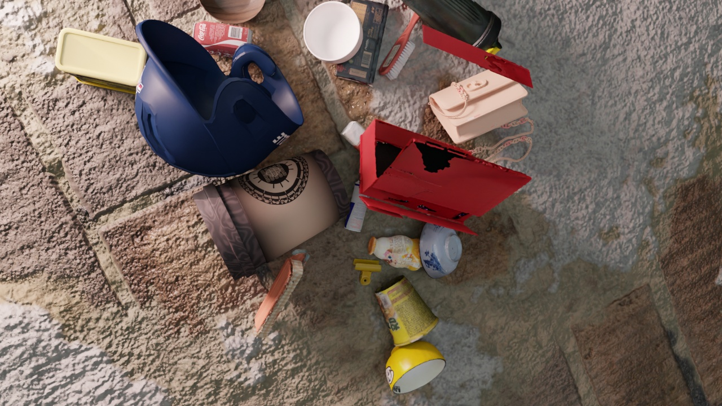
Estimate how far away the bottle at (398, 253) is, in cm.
98.6
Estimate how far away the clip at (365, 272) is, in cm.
99.7
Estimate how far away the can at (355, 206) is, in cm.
98.0
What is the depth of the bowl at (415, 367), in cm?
99.8
